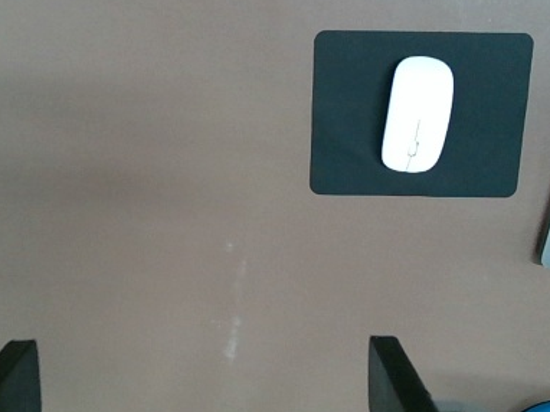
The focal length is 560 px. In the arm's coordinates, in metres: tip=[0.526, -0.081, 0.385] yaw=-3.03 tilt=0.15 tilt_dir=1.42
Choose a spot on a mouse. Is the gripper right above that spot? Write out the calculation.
Mouse: pixel (418, 115)
Where the gripper would land: (247, 106)
Gap right in the image ~ 0.164 m
Gap up in the image ~ -0.008 m
Image right, in the arm's axes = (cos(yaw), sin(yaw)) = (cos(-3.03), sin(-3.03)) = (-0.994, -0.111)
Image up, in the arm's axes = (-sin(yaw), cos(yaw)) = (0.111, -0.994)
Move = gap right * image right + gap up * image up = 0.164 * (-0.994, -0.111) + (-0.008) * (0.111, -0.994) = (-0.164, -0.010) m
Goal = tip + move = (0.526, -0.081) + (-0.164, -0.010) = (0.362, -0.091) m
Length of the move = sqrt((-0.164)**2 + (-0.010)**2) = 0.164 m
Lined up (within 0.02 m)? 0.164 >= 0.02, so no
